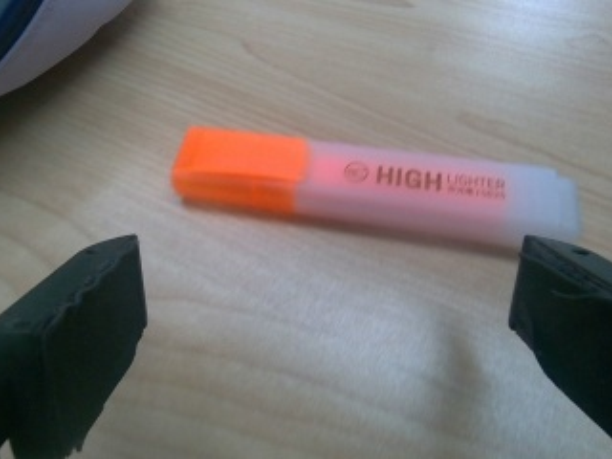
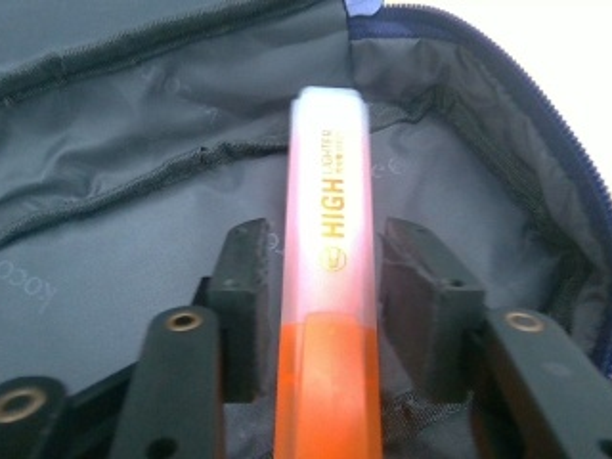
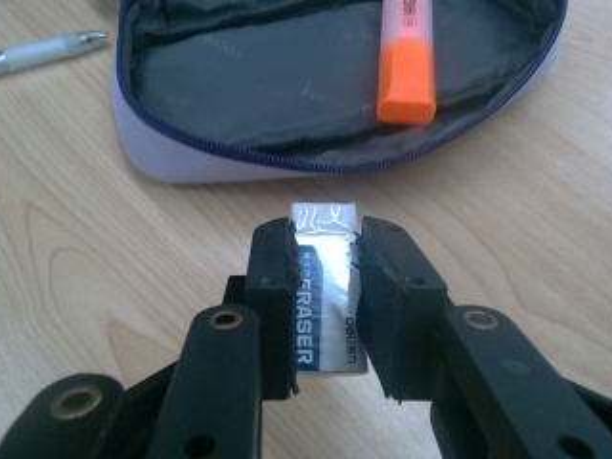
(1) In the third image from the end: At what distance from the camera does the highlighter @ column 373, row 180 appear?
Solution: 12.5cm
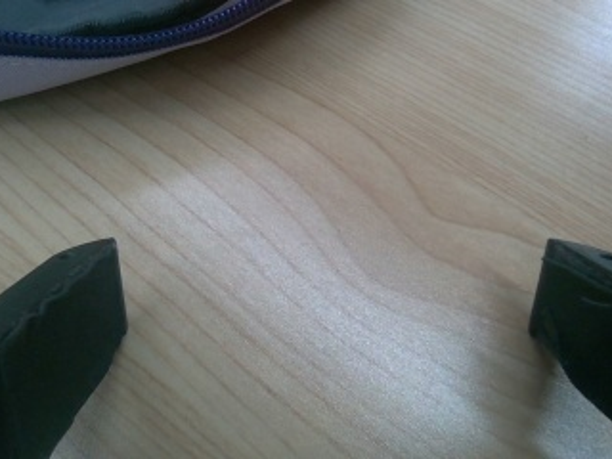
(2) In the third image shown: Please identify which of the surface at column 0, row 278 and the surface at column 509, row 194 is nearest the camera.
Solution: The surface at column 0, row 278
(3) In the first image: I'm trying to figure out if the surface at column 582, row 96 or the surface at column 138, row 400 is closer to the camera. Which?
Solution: The surface at column 138, row 400
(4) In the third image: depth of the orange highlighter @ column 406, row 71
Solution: 18.0cm
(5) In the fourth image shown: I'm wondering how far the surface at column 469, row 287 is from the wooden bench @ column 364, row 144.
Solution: 4.8cm
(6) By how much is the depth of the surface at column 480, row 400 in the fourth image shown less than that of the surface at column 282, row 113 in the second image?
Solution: 5.7cm
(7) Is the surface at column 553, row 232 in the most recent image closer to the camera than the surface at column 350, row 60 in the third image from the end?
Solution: Yes
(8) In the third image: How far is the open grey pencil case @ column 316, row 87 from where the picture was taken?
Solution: 20.6cm
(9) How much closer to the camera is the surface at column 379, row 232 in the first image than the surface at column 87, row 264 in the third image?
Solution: 3.4cm
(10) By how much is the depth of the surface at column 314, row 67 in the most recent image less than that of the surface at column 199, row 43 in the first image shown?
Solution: 4.0cm
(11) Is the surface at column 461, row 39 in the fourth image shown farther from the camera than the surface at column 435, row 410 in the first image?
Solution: Yes
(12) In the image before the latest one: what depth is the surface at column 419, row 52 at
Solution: 18.8cm
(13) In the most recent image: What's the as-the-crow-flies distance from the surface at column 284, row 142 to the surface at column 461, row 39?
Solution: 7.4cm
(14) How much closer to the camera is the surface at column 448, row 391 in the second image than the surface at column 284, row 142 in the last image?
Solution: 4.4cm
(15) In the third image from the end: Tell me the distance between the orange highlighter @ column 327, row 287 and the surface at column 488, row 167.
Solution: 8.2cm
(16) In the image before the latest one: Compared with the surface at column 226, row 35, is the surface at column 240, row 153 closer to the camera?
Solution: Yes
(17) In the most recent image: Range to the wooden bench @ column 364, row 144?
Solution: 12.0cm
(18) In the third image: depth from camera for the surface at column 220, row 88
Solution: 20.2cm
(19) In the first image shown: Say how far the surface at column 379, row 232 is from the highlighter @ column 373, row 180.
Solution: 1.7cm
